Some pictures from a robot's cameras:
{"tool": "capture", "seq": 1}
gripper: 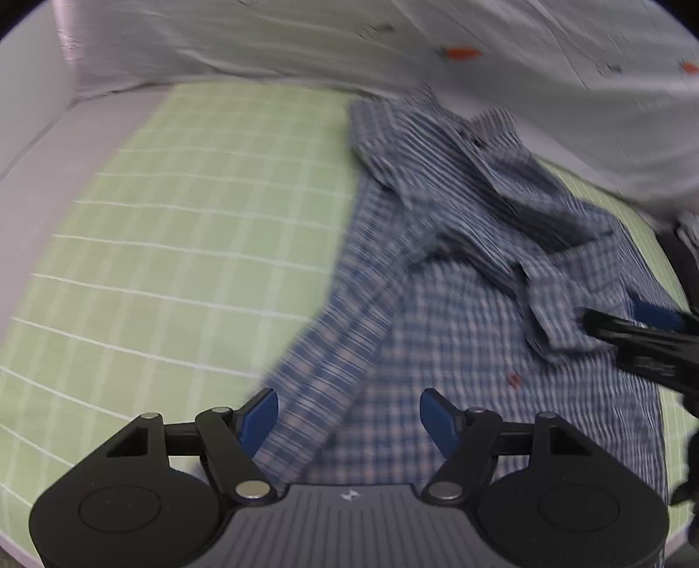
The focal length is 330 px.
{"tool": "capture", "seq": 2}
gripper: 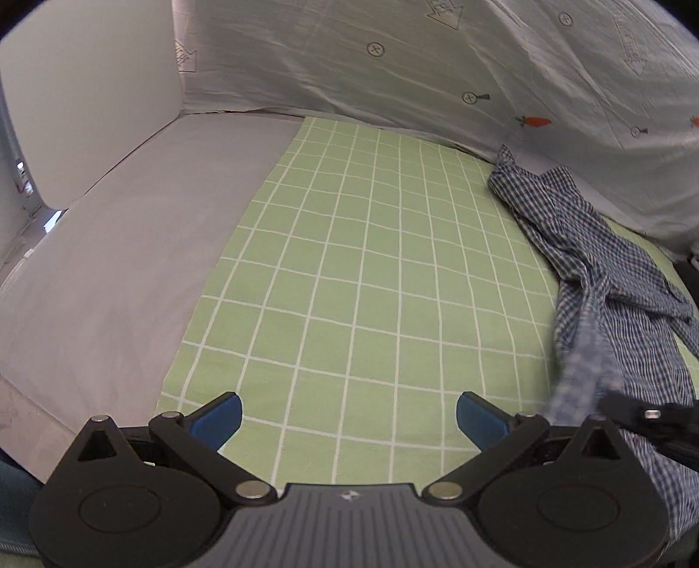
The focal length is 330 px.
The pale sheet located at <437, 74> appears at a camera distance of 45.7 centimetres.
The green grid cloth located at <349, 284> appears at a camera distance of 30.9 centimetres.
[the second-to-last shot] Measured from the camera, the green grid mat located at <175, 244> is 24.3 centimetres away.
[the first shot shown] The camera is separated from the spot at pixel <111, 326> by 20.0 centimetres.
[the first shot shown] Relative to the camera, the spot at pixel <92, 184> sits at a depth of 26.2 centimetres.
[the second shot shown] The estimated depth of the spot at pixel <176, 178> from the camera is 37.8 centimetres.
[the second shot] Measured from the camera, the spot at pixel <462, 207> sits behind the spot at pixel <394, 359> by 16.2 centimetres.
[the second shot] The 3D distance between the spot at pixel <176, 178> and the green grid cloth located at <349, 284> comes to 29.6 centimetres.
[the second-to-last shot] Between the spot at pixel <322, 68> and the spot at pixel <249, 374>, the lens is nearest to the spot at pixel <249, 374>.
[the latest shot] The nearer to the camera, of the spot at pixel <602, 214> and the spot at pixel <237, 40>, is the spot at pixel <237, 40>.
